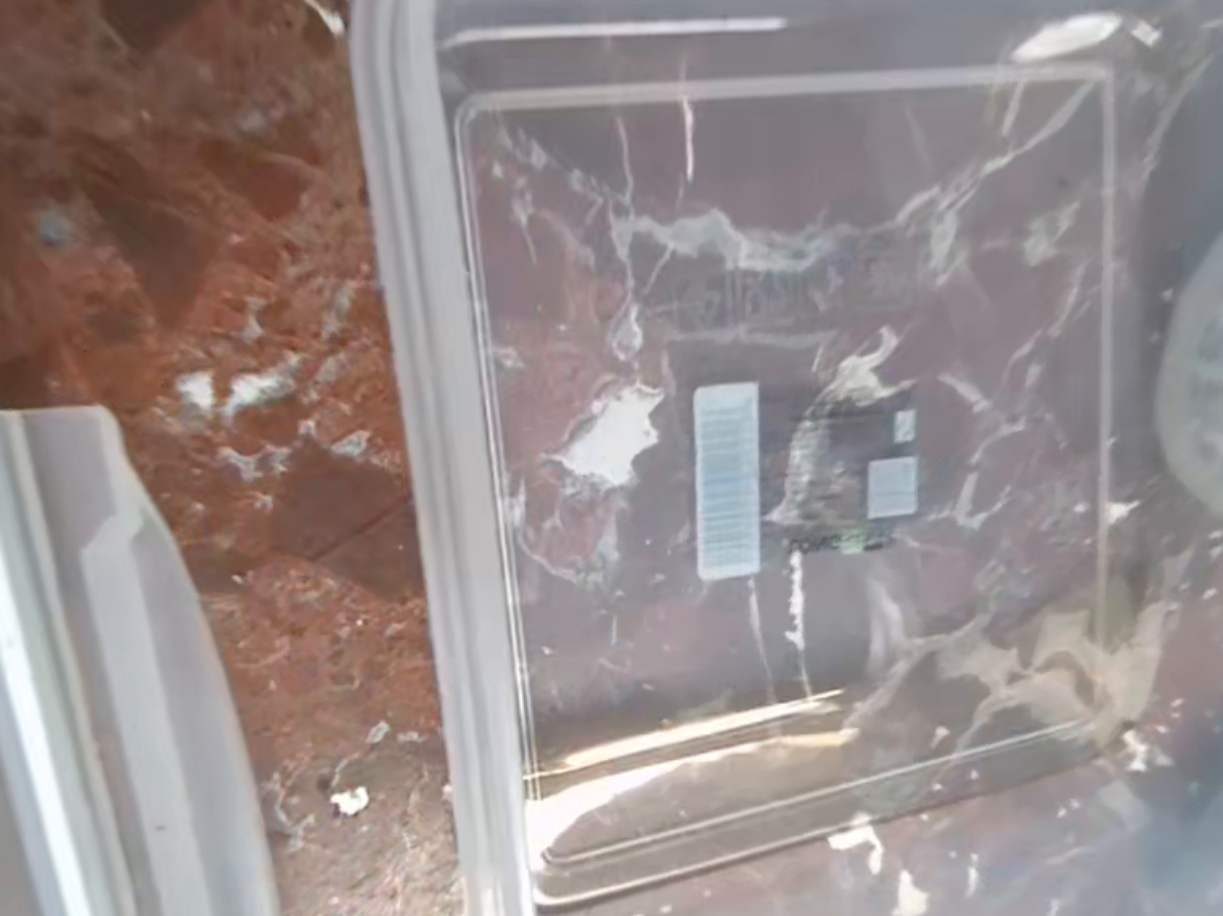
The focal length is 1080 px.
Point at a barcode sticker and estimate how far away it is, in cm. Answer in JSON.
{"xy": [728, 526], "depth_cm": 21.0}
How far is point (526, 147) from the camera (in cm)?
18.5
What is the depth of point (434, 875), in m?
0.205
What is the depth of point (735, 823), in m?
0.225
